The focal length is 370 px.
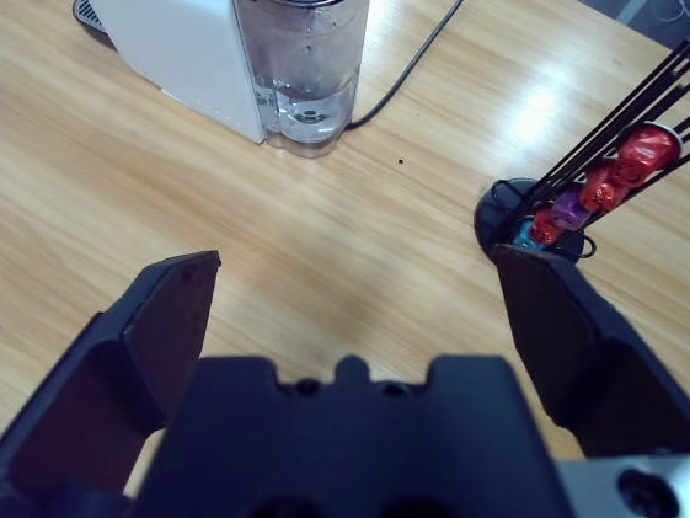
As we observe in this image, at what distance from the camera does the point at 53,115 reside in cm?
38.0

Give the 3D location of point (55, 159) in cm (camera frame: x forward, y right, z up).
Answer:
(36.4, -28.5, 9.8)

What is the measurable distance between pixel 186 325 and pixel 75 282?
0.997ft

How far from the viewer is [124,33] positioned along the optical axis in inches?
13.44

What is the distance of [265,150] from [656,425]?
37.9cm

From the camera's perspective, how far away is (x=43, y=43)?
408 mm

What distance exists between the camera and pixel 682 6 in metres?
1.650

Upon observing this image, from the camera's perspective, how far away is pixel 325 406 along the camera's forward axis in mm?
51

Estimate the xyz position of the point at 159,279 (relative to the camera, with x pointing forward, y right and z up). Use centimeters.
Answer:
(8.7, -4.4, -0.5)

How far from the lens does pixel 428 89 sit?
1.393 feet

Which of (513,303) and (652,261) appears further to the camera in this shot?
(652,261)

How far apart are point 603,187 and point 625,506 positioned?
252 millimetres

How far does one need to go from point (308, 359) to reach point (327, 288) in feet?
0.220

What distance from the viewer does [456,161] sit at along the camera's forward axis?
396 millimetres

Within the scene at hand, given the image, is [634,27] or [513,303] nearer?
[513,303]

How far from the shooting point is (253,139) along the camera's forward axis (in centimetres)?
38.1

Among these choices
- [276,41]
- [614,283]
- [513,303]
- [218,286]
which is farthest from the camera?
[614,283]
